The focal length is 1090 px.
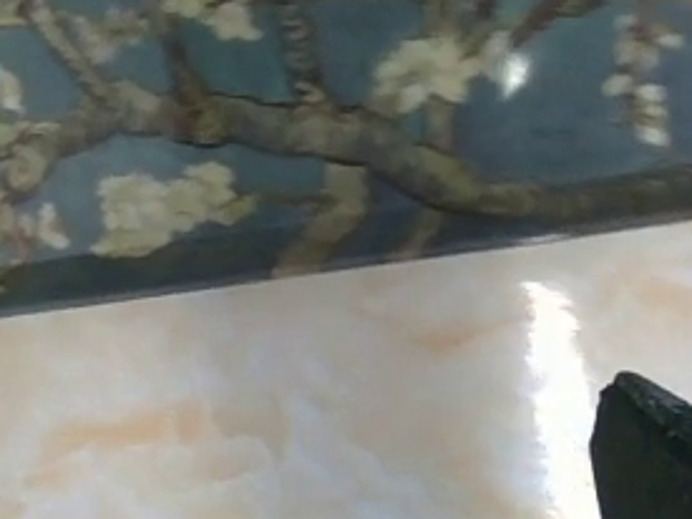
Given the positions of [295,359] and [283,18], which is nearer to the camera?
[283,18]

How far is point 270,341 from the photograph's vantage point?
0.997ft

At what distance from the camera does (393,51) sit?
0.28 metres

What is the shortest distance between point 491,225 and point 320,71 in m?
0.06

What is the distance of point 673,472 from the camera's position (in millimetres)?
121

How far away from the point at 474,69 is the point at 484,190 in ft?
0.10

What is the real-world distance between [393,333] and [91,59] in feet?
0.36

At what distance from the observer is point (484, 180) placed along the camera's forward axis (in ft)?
0.94

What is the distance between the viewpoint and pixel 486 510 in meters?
0.31

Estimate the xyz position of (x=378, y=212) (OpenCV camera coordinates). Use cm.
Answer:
(0.8, -1.2, 28.9)

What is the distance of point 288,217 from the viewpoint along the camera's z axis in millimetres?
293

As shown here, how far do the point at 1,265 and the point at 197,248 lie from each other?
58 millimetres

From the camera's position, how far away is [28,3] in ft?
0.94

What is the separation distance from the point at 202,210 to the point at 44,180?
4.5 cm

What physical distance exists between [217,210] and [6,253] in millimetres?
63

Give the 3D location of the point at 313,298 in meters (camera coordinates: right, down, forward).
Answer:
(-0.010, 0.011, 0.300)

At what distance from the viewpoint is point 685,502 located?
117 millimetres

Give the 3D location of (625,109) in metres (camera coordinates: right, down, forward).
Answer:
(0.069, -0.038, 0.278)

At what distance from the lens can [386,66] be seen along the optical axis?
28.1cm

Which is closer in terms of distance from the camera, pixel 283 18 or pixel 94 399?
pixel 283 18
